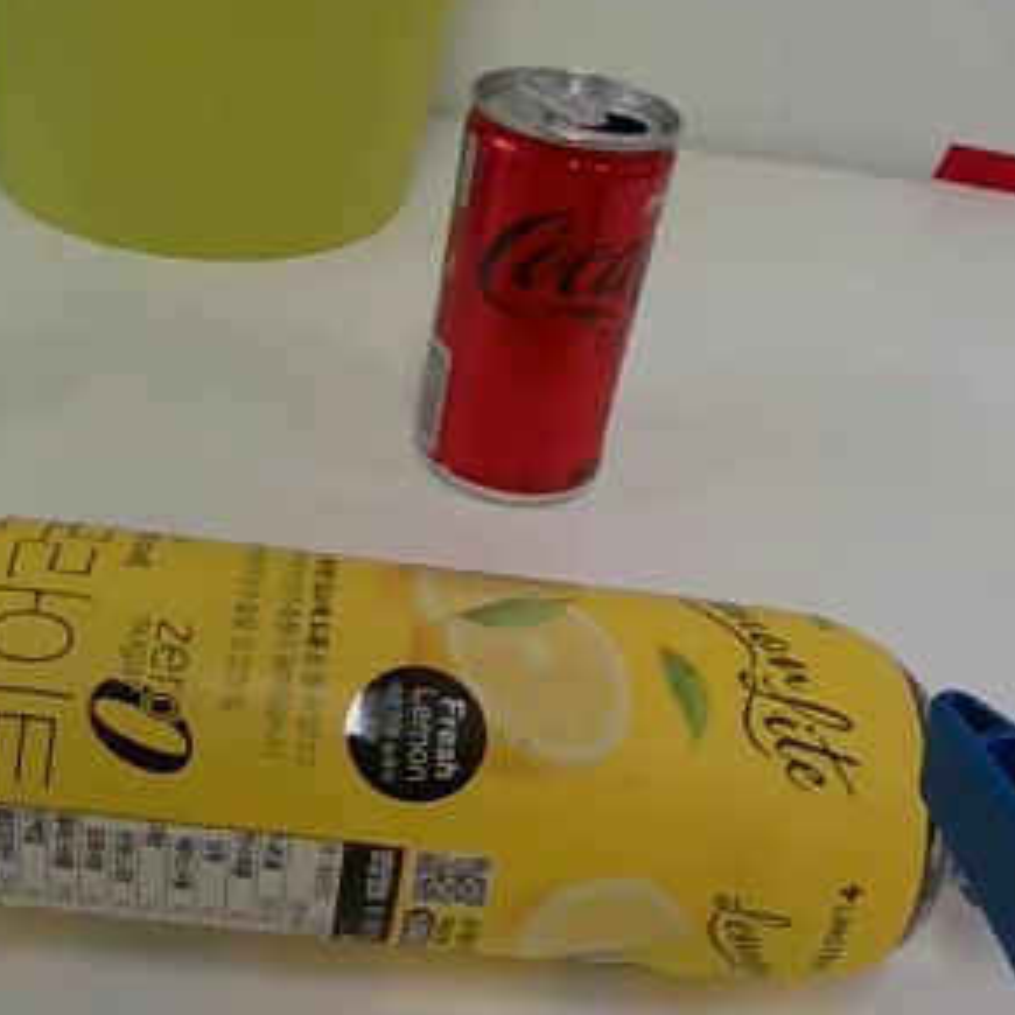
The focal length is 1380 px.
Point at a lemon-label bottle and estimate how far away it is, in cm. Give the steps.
Pixel: (432, 768)
Endpoints: (409, 946), (451, 574)
Size in pixels = sqrt((451 - 409)**2 + (946 - 574)**2) = 374 px
True size ~ 6.0 cm
Depth = focal length * true size / size in pixels = 1380 * 6.0 / 374 = 22.1 cm
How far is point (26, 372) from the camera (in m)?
0.388
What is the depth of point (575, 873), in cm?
21.2
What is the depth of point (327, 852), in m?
0.209
